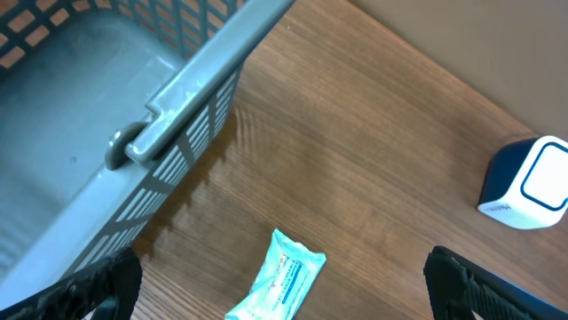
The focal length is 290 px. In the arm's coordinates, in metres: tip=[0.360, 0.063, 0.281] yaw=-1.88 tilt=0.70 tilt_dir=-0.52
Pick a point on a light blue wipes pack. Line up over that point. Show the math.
Light blue wipes pack: pixel (293, 265)
Where the gripper would land: (243, 236)
Offset right in the picture ≈ 0.063 m
Offset up in the picture ≈ -0.034 m
Picture right, in the arm's axes = (cos(yaw), sin(yaw)) = (cos(-1.88), sin(-1.88)) = (-0.304, -0.953)
Picture up, in the arm's axes = (-sin(yaw), cos(yaw)) = (0.953, -0.304)
Move = offset right × picture right + offset up × picture up = 0.063 × (-0.304, -0.953) + (-0.034) × (0.953, -0.304) = (-0.052, -0.050) m
New position = tip + move = (0.360, 0.063) + (-0.052, -0.050) = (0.308, 0.013) m
Distance to move = √((-0.052)² + (-0.050)²) = 0.072 m
Lined up to begin with (within 0.02 m)? 0.072 ≥ 0.02, so no
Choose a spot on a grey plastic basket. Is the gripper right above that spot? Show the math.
Grey plastic basket: pixel (95, 65)
Where the gripper would land: (243, 236)
Offset right in the picture ≈ -0.194 m
Offset up in the picture ≈ 0.208 m
Picture right, in the arm's axes = (cos(yaw), sin(yaw)) = (cos(-1.88), sin(-1.88)) = (-0.304, -0.953)
Picture up, in the arm's axes = (-sin(yaw), cos(yaw)) = (0.953, -0.304)
Move = offset right × picture right + offset up × picture up = -0.194 × (-0.304, -0.953) + 0.208 × (0.953, -0.304) = (0.257, 0.122) m
New position = tip + move = (0.360, 0.063) + (0.257, 0.122) = (0.617, 0.185) m
Distance to move = √(0.257² + 0.122²) = 0.284 m
Lined up (within 0.02 m)? 0.284 ≥ 0.02, so no
